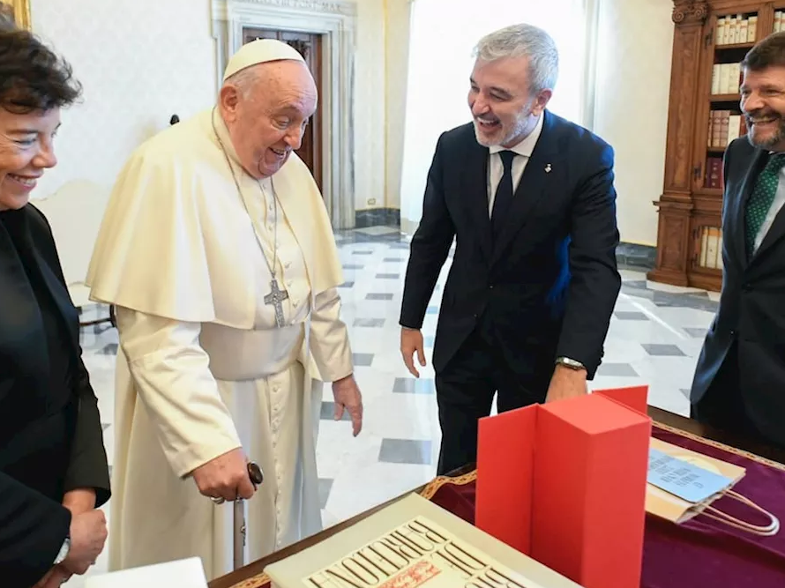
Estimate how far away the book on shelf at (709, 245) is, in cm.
580.5
